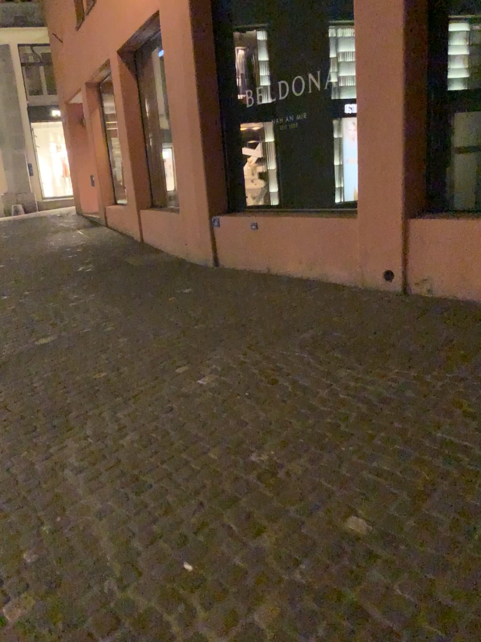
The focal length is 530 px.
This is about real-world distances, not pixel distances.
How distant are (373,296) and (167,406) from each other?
2.30m

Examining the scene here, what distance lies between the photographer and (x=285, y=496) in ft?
6.97

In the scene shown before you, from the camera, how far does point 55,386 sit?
3.61m

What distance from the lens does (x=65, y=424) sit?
3037 millimetres

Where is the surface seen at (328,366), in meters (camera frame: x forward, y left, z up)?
(3.29, -0.55, -0.32)

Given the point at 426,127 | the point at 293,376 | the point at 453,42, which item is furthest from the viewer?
the point at 426,127

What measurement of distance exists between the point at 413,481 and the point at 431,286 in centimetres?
271

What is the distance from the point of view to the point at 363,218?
490cm

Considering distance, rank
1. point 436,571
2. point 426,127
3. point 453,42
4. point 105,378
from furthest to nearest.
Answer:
point 426,127, point 453,42, point 105,378, point 436,571

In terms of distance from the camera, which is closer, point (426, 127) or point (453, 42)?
point (453, 42)

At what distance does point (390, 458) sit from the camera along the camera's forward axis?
2.27m

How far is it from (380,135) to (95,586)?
4073mm

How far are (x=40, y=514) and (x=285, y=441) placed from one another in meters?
1.11

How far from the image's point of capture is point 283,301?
15.7 feet

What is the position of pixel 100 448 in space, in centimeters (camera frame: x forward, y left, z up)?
(270, 70, -68)

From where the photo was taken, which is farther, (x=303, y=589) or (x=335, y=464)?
(x=335, y=464)

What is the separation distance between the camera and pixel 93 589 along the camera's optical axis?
1.80m

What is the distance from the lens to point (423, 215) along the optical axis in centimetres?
452

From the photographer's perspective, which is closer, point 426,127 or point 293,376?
point 293,376

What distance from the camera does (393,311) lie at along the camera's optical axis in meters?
4.14

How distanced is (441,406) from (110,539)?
5.41 feet

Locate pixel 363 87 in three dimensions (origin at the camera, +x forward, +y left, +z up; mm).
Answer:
(4566, -1057, 1929)

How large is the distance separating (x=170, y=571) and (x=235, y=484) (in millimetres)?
506
